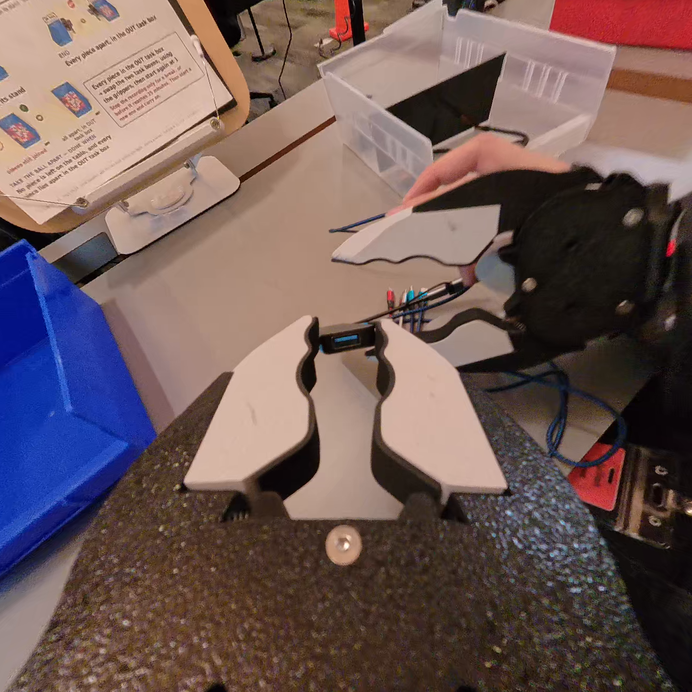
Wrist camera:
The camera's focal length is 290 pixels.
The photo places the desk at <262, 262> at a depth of 39.0 centimetres.
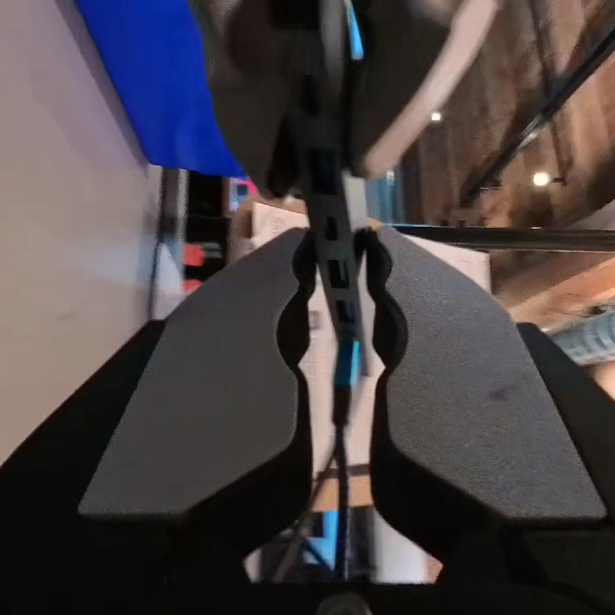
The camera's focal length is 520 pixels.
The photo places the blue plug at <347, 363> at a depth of 14.0 centimetres.
